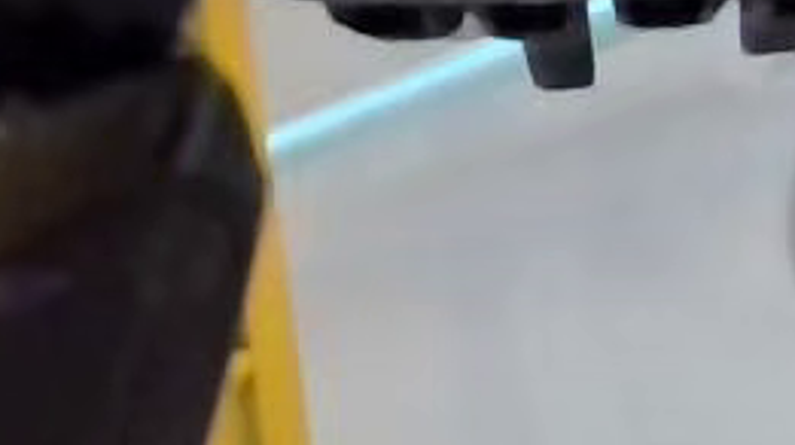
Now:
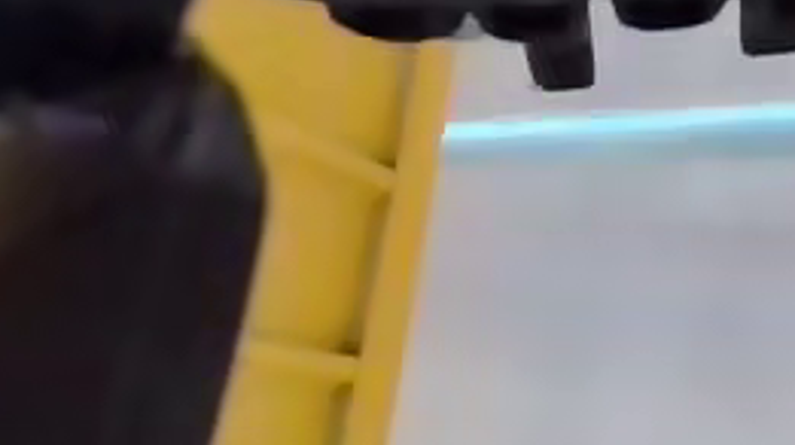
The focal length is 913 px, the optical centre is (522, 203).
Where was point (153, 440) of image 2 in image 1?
on the gripper
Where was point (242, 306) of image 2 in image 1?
on the gripper
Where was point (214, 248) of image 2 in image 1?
on the gripper
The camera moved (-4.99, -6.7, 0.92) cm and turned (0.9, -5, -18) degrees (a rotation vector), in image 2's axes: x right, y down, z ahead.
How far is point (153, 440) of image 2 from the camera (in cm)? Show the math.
Same point in image 1: it moves with the camera, so can't triangulate
Depth by eye ≈ 6.5 cm
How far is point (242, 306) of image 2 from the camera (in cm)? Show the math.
Same point in image 1: it moves with the camera, so can't triangulate
Depth by eye ≈ 7.4 cm
